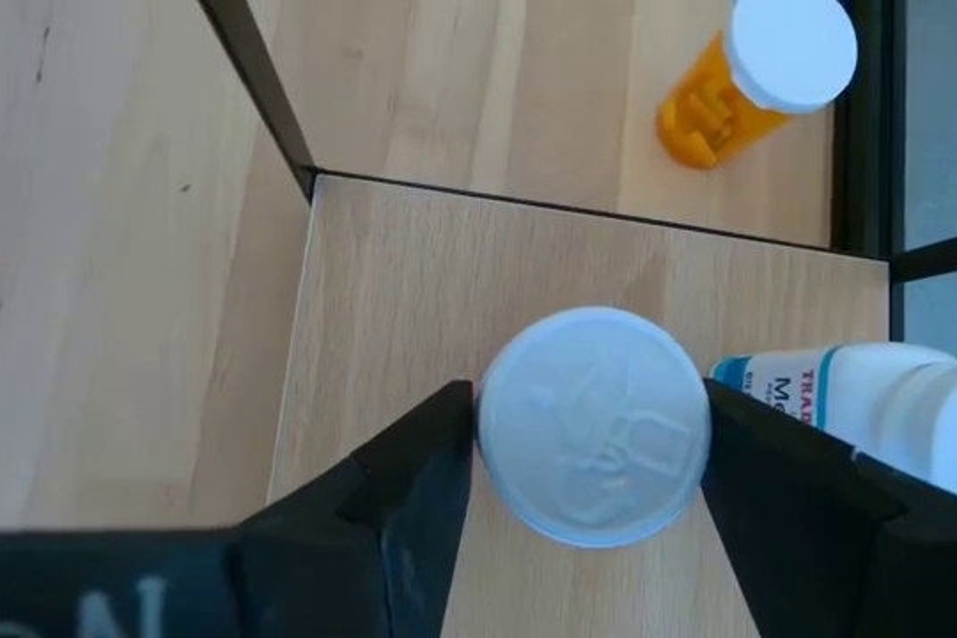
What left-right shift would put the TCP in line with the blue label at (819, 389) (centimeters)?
5.6 centimeters to the right.
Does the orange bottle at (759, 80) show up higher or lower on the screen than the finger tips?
Higher.
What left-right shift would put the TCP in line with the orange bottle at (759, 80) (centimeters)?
6.4 centimeters to the right.
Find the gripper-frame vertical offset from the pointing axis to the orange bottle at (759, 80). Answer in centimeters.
6.3 centimeters up.
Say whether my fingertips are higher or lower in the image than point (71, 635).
Higher.
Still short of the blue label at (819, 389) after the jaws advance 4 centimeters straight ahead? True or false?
False.
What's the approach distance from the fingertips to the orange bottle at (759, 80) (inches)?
3.9 inches.
